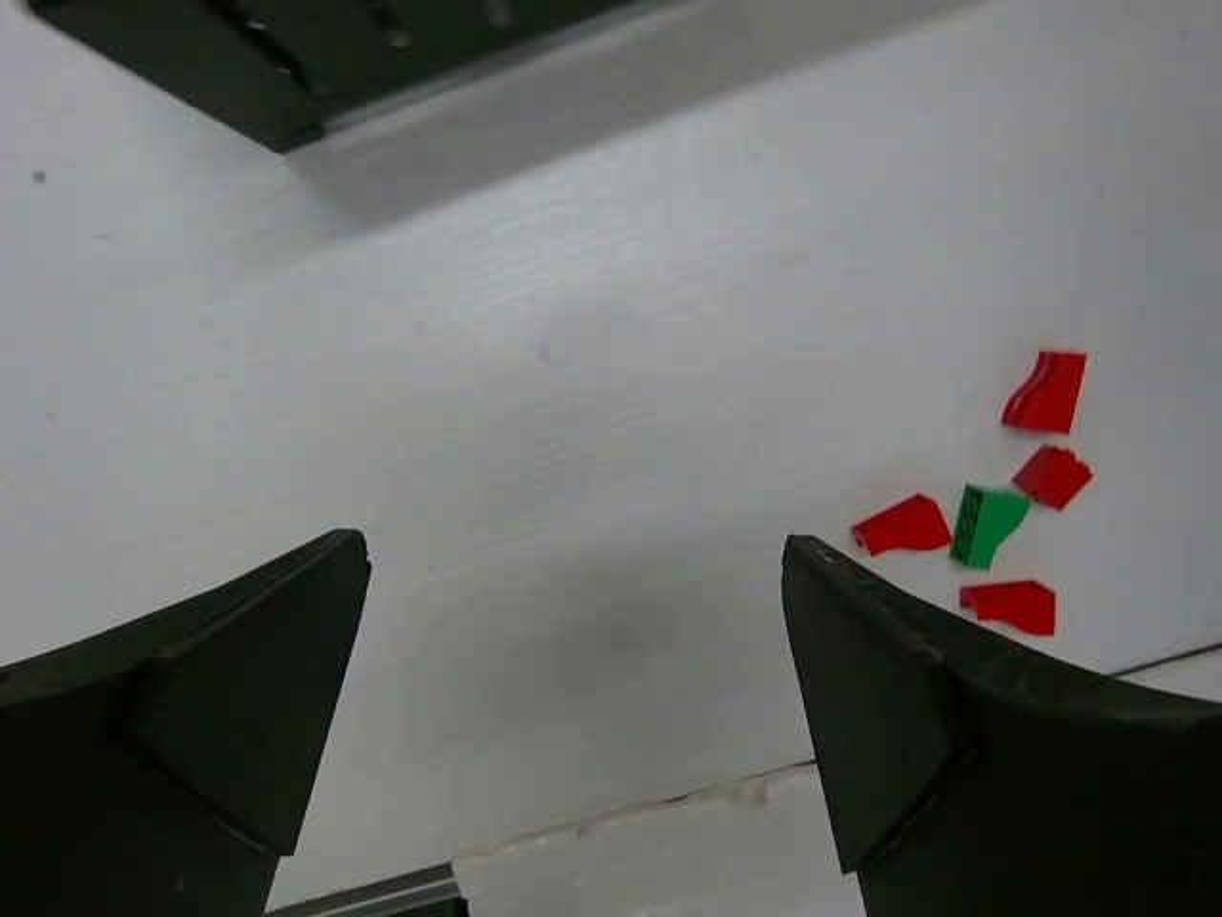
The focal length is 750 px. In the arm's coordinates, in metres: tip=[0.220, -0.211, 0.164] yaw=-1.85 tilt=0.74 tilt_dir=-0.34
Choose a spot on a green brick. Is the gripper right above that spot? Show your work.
Green brick: at (990, 514)
Where the gripper would land: (565, 453)
Error right in the picture ~ 0.167 m
Error up in the picture ~ -0.024 m
Picture right, in the arm's axes = (cos(yaw), sin(yaw)) = (cos(-1.85), sin(-1.85)) = (-0.276, -0.961)
Picture up, in the arm's axes = (-sin(yaw), cos(yaw)) = (0.961, -0.276)
Move = error right * picture right + error up * picture up = 0.167 * (-0.276, -0.961) + (-0.024) * (0.961, -0.276) = (-0.069, -0.154) m
New position = tip + move = (0.220, -0.211) + (-0.069, -0.154) = (0.151, -0.365) m
Distance to move = sqrt((-0.069)**2 + (-0.154)**2) = 0.169 m
Lined up (within 0.02 m)? 0.169 >= 0.02, so no
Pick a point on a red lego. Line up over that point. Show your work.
Red lego: at (1041, 405)
Where the gripper would land: (565, 453)
Error right in the picture ~ 0.184 m
Error up in the picture ~ 0.019 m
Picture right, in the arm's axes = (cos(yaw), sin(yaw)) = (cos(-1.85), sin(-1.85)) = (-0.276, -0.961)
Picture up, in the arm's axes = (-sin(yaw), cos(yaw)) = (0.961, -0.276)
Move = error right * picture right + error up * picture up = 0.184 * (-0.276, -0.961) + 0.019 * (0.961, -0.276) = (-0.033, -0.182) m
New position = tip + move = (0.220, -0.211) + (-0.033, -0.182) = (0.187, -0.393) m
Distance to move = sqrt((-0.033)**2 + (-0.182)**2) = 0.185 m
Lined up already (within 0.02 m)? 0.185 >= 0.02, so no
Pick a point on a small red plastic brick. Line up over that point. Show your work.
Small red plastic brick: at (909, 526)
Where the gripper would land: (565, 453)
Error right in the picture ~ 0.139 m
Error up in the picture ~ -0.030 m
Picture right, in the arm's axes = (cos(yaw), sin(yaw)) = (cos(-1.85), sin(-1.85)) = (-0.276, -0.961)
Picture up, in the arm's axes = (-sin(yaw), cos(yaw)) = (0.961, -0.276)
Move = error right * picture right + error up * picture up = 0.139 * (-0.276, -0.961) + (-0.030) * (0.961, -0.276) = (-0.067, -0.125) m
New position = tip + move = (0.220, -0.211) + (-0.067, -0.125) = (0.153, -0.336) m
Distance to move = sqrt((-0.067)**2 + (-0.125)**2) = 0.142 m
Lined up already (within 0.02 m)? 0.142 >= 0.02, so no
